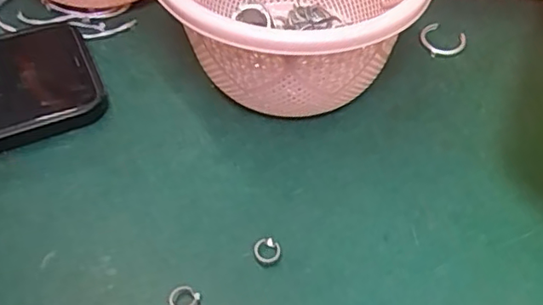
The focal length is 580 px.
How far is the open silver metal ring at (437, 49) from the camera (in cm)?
40.2
